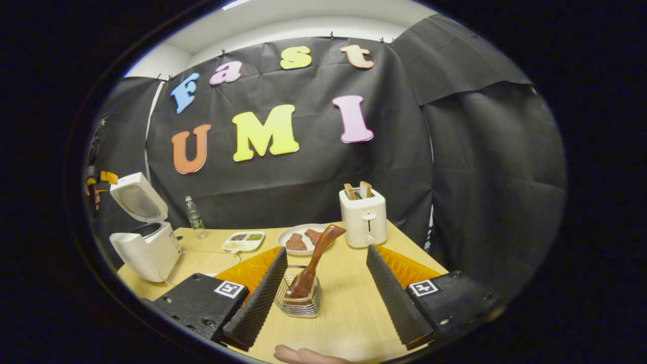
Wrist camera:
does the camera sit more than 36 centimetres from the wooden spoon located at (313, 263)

No

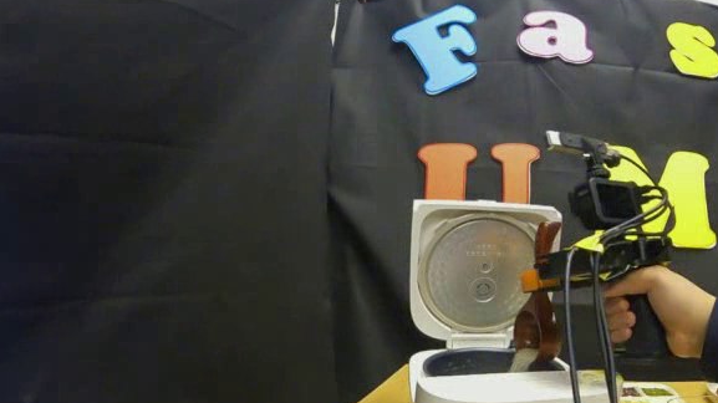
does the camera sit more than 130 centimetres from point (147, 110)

No

